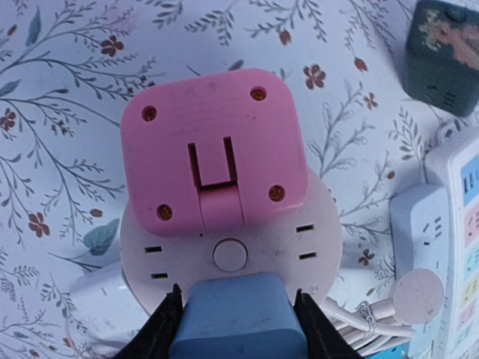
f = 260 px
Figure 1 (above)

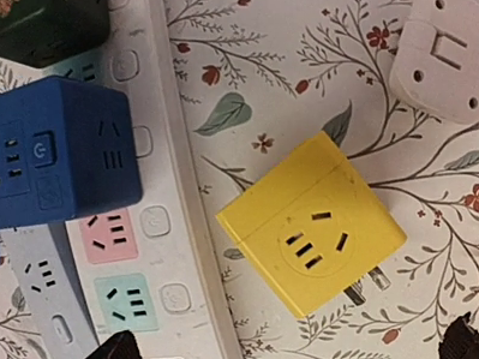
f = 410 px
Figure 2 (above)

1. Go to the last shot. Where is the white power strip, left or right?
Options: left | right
left
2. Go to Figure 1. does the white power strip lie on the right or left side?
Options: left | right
right
